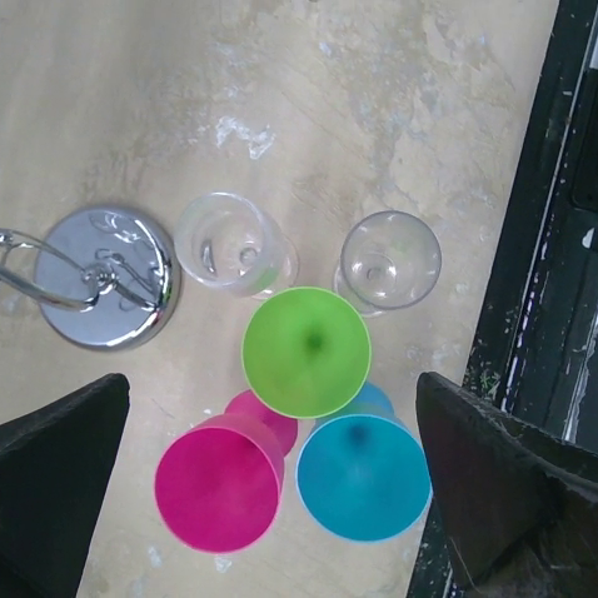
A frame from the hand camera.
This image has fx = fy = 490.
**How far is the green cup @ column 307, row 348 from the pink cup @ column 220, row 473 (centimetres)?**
13.3 cm.

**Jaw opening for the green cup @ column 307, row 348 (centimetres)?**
8.3 cm.

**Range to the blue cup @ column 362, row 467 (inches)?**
15.3 in.

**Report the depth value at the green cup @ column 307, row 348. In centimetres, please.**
34.9 cm.

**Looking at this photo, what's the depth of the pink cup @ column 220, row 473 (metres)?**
0.392 m.

